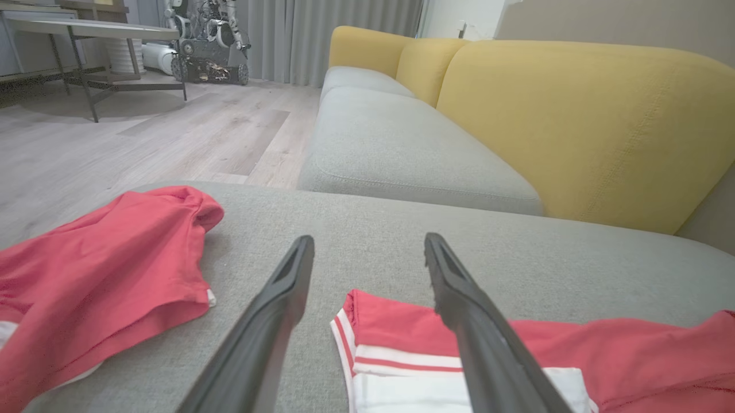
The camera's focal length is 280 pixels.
How far from the camera would you say the point at <223, 122> is, in cm? Just the number.
175.5
I want to know how far the point at <69, 171> is from the camera. Answer in cm. Just the number.
100.2
Where along the depth axis is the point at <370, 106>, counting from the camera, in cm? Just the number.
102.9
